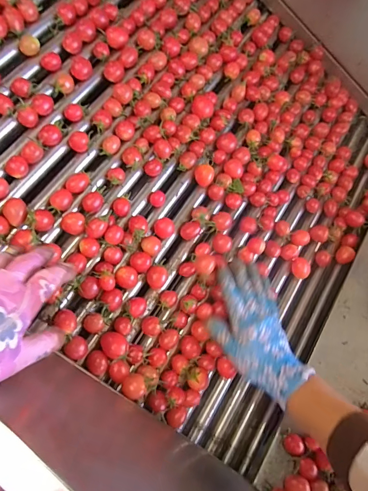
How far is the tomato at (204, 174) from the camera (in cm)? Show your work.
Edge pixels: (204, 163), (204, 188)
Real size ≈ 3.7 cm
Size in pixels = 188 - 163 = 25 px
Focal length ≈ 350 px
Depth = focal length × real size / size in pixels = 350 × 3.7 / 25 = 51.8 cm
